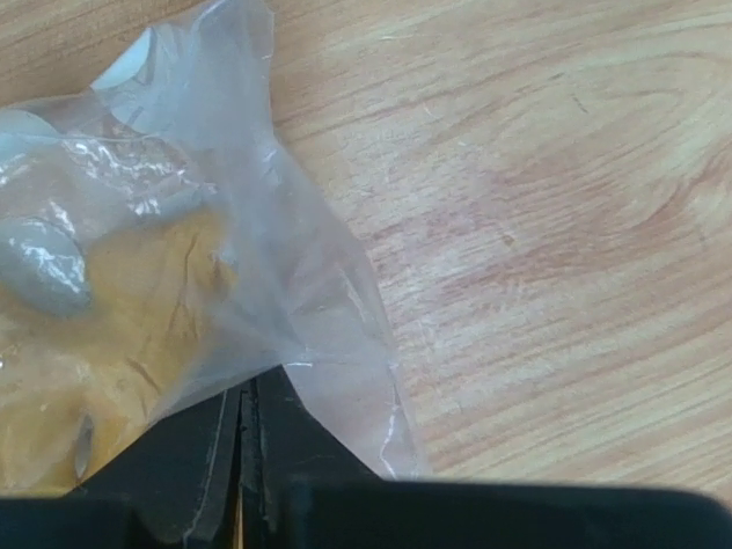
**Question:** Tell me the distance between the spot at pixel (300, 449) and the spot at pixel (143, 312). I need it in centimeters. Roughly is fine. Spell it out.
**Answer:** Eight centimetres.

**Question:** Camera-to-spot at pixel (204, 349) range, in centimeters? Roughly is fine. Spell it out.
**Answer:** Sixteen centimetres.

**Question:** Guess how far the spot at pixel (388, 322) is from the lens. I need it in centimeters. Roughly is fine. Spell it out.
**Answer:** Eighteen centimetres.

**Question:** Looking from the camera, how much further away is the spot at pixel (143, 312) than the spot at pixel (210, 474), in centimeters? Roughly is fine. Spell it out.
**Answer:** Eight centimetres.

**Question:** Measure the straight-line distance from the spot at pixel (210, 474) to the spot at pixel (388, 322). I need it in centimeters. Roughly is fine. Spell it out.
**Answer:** Ten centimetres.

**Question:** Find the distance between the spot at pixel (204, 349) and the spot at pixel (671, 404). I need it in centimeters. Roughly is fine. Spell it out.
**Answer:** Eleven centimetres.

